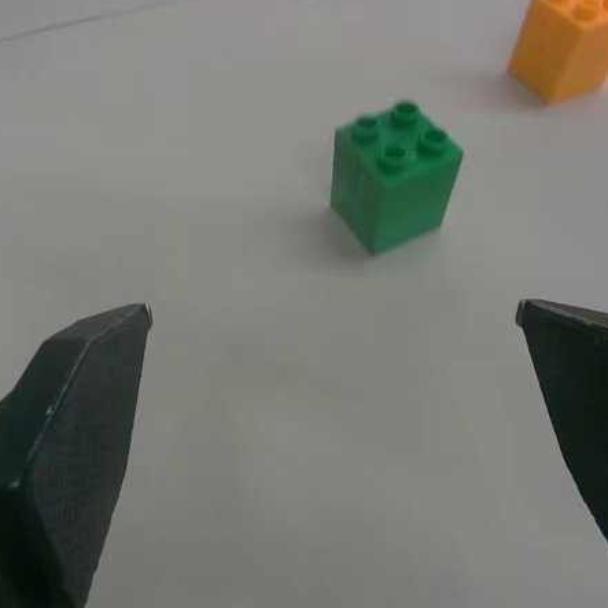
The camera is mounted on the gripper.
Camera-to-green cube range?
166 mm.
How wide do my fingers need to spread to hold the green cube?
49 mm.
